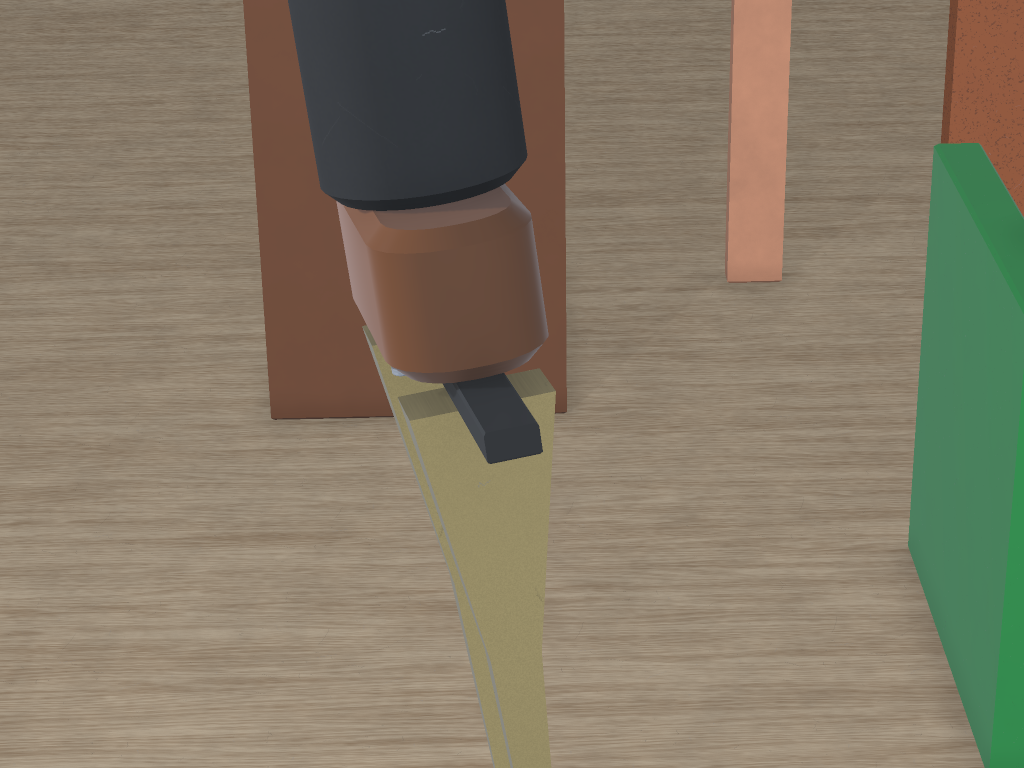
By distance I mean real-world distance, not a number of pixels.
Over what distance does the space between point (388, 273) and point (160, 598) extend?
2.281 m

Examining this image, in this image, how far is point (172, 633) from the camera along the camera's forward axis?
259.7 cm

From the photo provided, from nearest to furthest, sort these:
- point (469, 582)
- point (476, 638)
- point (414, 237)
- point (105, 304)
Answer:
point (414, 237) → point (469, 582) → point (476, 638) → point (105, 304)

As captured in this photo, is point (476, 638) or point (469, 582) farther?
point (476, 638)

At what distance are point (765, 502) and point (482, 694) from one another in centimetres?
235.7

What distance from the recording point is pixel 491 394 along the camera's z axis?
1.415 feet

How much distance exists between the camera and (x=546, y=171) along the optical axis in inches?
115.54

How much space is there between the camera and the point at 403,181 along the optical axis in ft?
1.446

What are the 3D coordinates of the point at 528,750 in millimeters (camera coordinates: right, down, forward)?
(3, 75, 479)

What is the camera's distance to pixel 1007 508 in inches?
86.73

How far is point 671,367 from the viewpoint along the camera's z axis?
320.9 centimetres

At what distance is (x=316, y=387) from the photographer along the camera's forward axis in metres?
3.058

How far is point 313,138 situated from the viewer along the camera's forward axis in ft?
1.485

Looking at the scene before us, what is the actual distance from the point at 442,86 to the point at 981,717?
2006 millimetres

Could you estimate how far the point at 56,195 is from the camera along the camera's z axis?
385.6cm

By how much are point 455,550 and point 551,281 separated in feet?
8.362

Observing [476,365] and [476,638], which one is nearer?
[476,365]

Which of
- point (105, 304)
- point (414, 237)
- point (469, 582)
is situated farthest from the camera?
point (105, 304)

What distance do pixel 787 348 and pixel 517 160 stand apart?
283.4cm

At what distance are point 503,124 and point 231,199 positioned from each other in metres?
3.419

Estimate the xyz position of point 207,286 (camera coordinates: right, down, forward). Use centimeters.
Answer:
(-45.6, -14.6, 349.5)

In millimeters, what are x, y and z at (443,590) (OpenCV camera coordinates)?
(-78, 237, 2673)

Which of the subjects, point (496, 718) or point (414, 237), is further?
point (496, 718)
